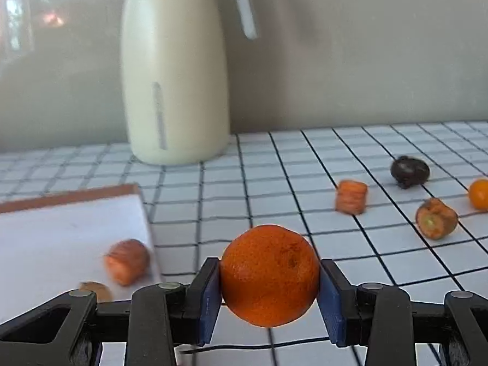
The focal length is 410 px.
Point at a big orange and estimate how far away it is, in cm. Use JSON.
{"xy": [269, 269], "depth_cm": 13.0}
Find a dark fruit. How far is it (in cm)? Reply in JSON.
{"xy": [408, 171], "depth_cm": 41.2}
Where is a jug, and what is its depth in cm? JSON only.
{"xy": [175, 75], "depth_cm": 45.2}
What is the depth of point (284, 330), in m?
0.244
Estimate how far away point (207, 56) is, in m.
0.468
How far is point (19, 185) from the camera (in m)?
0.445
